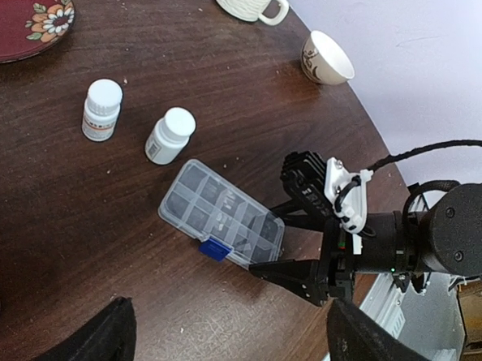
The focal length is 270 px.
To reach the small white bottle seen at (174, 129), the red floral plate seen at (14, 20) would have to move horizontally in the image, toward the right.
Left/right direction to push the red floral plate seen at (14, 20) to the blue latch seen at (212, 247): right.
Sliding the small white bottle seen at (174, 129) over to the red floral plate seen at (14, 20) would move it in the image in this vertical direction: up.
